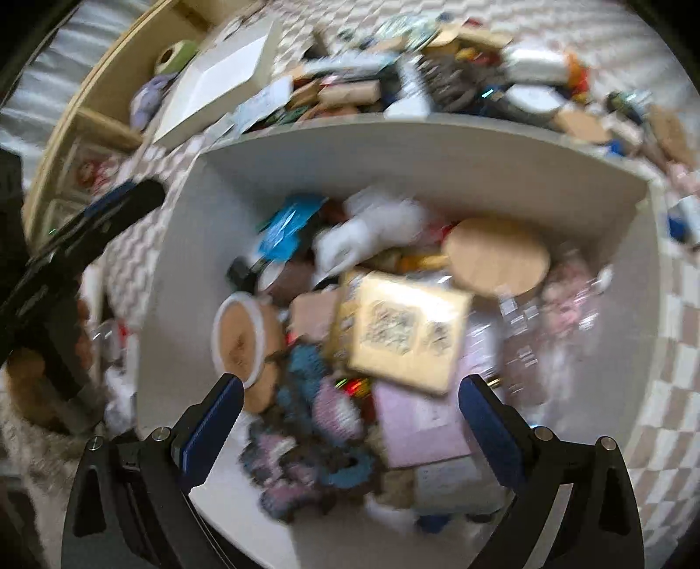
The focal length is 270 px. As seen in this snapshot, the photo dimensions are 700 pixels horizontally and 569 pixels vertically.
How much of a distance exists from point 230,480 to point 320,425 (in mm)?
107

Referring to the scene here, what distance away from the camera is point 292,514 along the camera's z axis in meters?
0.147

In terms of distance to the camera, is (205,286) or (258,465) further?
(205,286)

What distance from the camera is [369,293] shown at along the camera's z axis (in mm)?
153

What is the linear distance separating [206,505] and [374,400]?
15.4cm

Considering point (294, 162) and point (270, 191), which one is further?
point (270, 191)

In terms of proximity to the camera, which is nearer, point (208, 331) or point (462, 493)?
point (462, 493)

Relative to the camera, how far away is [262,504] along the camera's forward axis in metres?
0.155

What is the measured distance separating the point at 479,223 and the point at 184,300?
24.7 cm

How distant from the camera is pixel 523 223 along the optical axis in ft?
0.468

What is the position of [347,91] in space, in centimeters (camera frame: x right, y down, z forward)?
(-0.5, -20.7, 20.8)

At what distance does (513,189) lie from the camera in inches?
4.66

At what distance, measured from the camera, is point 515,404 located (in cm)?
13.4

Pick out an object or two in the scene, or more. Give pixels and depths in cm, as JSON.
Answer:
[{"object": "yellow tissue pack", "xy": [402, 331], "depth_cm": 14.3}]

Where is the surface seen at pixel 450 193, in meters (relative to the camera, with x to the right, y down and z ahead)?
(0.060, -0.066, 0.149)

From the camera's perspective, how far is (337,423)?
0.168 m

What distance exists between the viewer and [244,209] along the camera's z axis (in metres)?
0.247

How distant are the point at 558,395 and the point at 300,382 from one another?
0.563ft
